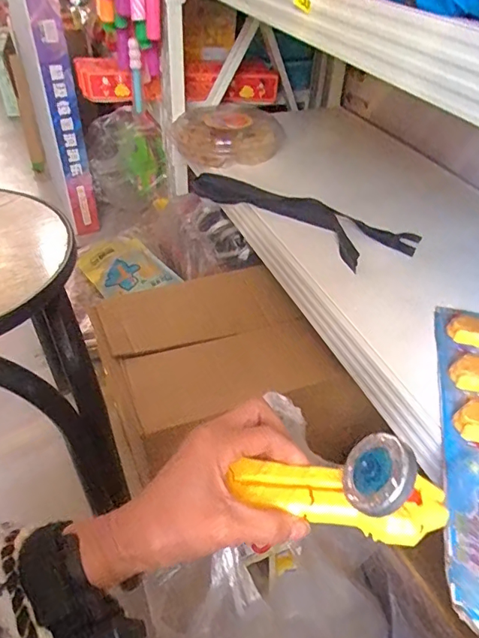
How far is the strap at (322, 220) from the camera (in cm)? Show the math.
Opposite edges: (193, 180), (412, 256)
Real size ≈ 33.3 cm
Size in pixels = √((412 - 193)² + (256 - 180)²) = 232 px
Focal length ≈ 480 px
Distance = focal length · real size / size in pixels = 480 · 33.3 / 232 = 68.9 cm
